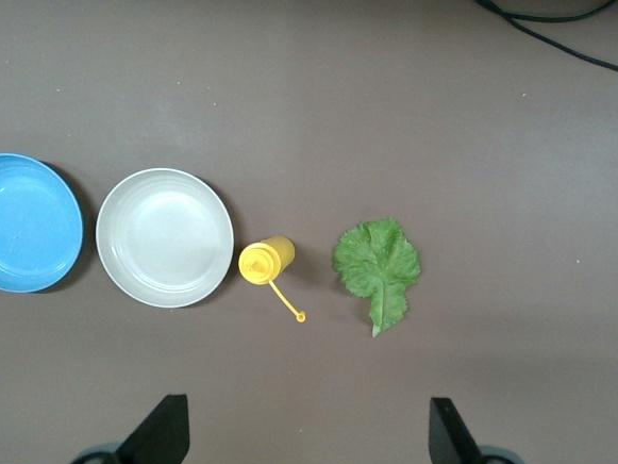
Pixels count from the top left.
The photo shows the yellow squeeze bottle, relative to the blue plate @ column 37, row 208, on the right.
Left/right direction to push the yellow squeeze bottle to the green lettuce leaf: right.
